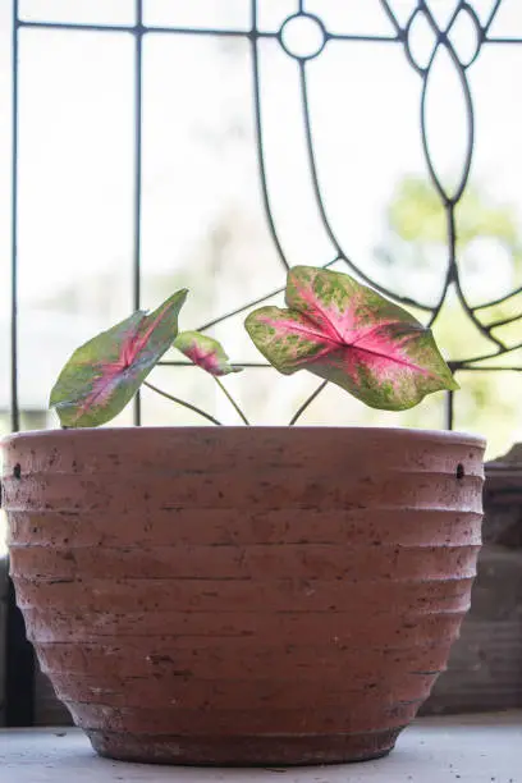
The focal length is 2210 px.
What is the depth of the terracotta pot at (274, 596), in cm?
127.9
